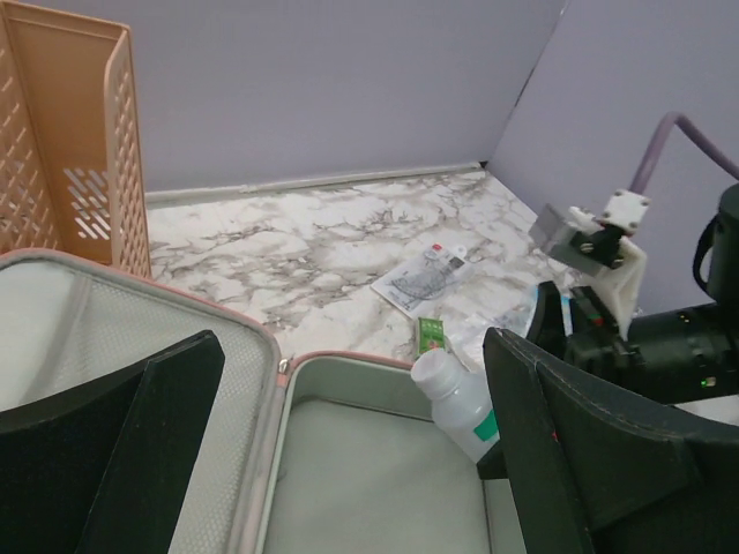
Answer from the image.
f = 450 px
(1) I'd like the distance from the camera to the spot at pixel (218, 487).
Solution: around 30.7 cm
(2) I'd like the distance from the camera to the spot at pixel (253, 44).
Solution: around 56.7 cm
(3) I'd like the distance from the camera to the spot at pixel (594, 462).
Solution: around 7.9 cm
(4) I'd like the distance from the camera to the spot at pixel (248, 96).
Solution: around 61.4 cm
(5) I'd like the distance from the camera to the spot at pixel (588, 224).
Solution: around 24.0 cm
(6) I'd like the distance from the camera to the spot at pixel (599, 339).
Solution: around 25.3 cm
